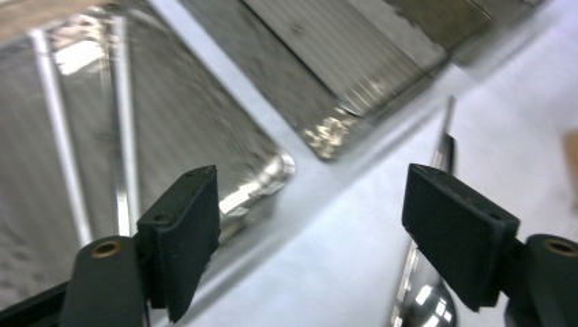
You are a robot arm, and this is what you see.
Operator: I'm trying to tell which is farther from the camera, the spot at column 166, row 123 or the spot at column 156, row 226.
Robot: the spot at column 166, row 123
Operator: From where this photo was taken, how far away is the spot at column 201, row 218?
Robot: 8.2 centimetres
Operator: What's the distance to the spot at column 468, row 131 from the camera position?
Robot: 27.2 centimetres
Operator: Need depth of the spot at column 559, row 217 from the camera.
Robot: 24.7 centimetres
